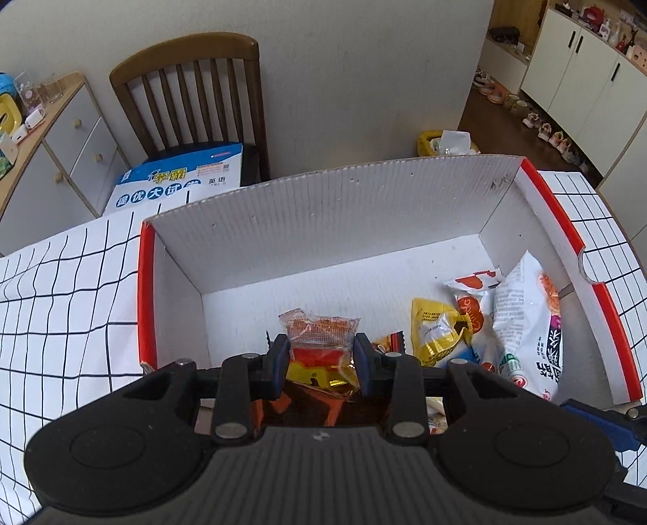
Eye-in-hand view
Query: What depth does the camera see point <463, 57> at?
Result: 30.3 in
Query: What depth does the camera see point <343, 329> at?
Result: 6.0 in
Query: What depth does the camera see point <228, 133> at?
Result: 32.6 in
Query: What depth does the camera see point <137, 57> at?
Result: 21.5 in
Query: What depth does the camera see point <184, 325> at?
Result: 7.3 in
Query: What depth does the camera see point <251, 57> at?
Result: 22.8 in
